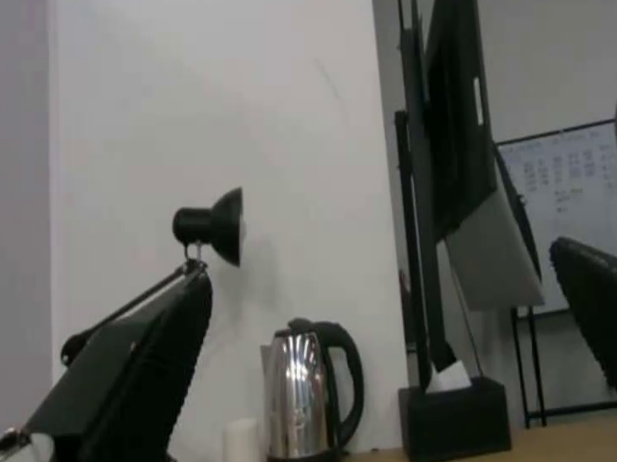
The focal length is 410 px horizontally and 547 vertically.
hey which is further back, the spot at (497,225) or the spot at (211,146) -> spot at (497,225)
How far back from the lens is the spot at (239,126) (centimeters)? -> 103.0
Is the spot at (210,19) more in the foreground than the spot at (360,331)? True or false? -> false
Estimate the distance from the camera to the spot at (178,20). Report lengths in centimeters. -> 108.5
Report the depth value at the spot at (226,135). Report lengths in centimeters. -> 103.4
